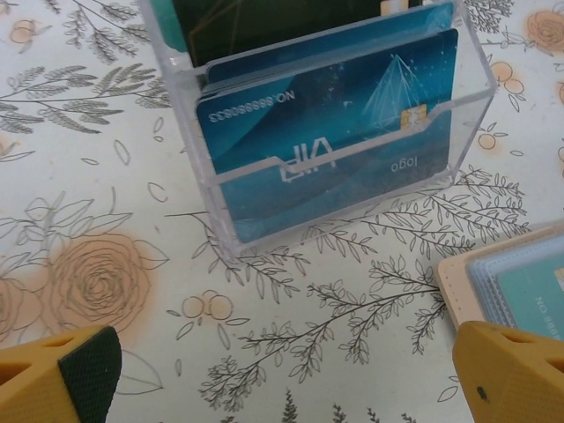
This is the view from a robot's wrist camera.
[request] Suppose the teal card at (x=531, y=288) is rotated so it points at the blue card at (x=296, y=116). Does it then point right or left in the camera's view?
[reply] Left.
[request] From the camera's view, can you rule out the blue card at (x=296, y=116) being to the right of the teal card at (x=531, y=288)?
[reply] Yes.
